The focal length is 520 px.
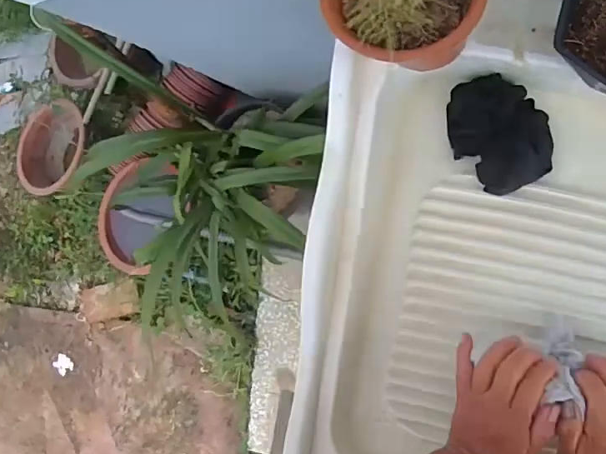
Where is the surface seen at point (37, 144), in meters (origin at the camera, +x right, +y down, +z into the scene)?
(-1.037, -0.374, 1.837)

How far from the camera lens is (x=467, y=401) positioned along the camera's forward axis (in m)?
0.43

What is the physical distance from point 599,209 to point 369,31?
0.984ft

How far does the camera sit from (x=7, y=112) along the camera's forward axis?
6.790 ft

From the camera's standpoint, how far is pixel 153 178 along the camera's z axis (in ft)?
3.79

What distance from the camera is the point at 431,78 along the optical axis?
20.79 inches

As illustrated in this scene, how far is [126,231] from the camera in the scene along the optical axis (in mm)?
1471

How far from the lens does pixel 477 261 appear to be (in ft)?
1.67

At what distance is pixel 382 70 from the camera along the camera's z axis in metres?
0.49

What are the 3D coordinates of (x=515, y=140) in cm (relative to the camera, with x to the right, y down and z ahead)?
(21.1, -9.6, 48.9)

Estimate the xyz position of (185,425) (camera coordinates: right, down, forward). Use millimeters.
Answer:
(-397, 641, 1579)

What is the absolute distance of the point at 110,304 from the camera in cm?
165.9

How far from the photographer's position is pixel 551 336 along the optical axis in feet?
1.51
